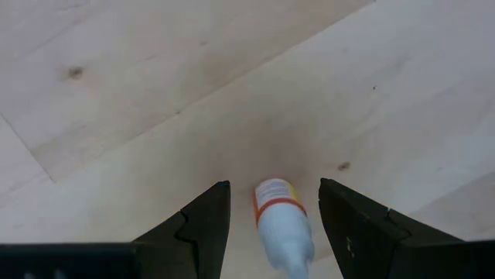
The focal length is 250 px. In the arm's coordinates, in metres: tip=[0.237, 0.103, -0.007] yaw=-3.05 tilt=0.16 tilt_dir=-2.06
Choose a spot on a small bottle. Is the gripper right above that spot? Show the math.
Small bottle: pixel (282, 223)
Where the gripper would land: (272, 185)
Gap right in the image ~ -0.002 m
Gap up in the image ~ -0.003 m
Image right, in the arm's axes = (cos(yaw), sin(yaw)) = (cos(-3.05), sin(-3.05)) = (-0.996, -0.091)
Image up, in the arm's axes = (-sin(yaw), cos(yaw)) = (0.091, -0.996)
Move = gap right * image right + gap up * image up = -0.002 * (-0.996, -0.091) + (-0.003) * (0.091, -0.996) = (0.002, 0.003) m
Target = tip + move = (0.237, 0.103) + (0.002, 0.003) = (0.239, 0.106) m
Length of the move = sqrt(0.002**2 + 0.003**2) = 0.004 m
Lined up (within 0.02 m)? 0.004 < 0.02, so yes
